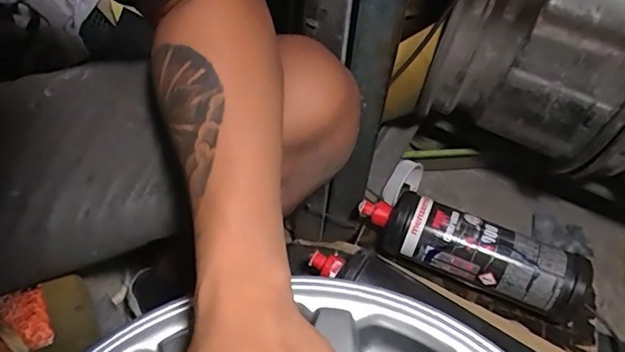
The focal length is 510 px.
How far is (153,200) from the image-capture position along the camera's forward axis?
43.4 cm

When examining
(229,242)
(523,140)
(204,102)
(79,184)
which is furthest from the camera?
(523,140)

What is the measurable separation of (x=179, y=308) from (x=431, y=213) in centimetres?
34.7

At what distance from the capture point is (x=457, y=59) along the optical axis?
2.127 feet

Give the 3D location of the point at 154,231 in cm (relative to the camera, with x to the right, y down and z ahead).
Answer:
(-14.7, 5.1, 47.0)

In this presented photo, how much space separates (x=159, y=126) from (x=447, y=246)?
0.36 meters

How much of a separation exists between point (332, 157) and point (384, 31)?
0.13m

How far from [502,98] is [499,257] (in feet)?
0.68

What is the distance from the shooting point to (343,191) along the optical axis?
672 millimetres

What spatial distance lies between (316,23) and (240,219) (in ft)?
0.87

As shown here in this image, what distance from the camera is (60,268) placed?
494 mm

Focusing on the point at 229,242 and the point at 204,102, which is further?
the point at 204,102

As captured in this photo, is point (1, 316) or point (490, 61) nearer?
point (1, 316)

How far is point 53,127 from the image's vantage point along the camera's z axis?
1.399 feet

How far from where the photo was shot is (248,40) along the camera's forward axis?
14.00 inches

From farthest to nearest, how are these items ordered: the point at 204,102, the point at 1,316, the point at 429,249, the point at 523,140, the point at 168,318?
the point at 523,140 > the point at 429,249 > the point at 1,316 > the point at 168,318 > the point at 204,102

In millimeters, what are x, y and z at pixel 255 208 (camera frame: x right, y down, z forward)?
(-35, 20, 312)

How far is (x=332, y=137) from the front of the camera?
40.2 cm

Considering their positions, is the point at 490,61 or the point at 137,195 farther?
the point at 490,61

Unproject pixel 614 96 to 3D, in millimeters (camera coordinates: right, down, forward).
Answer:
(356, -94, 598)

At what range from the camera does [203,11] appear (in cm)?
34.2

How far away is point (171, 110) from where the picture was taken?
13.33 inches

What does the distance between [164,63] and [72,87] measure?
0.15 m
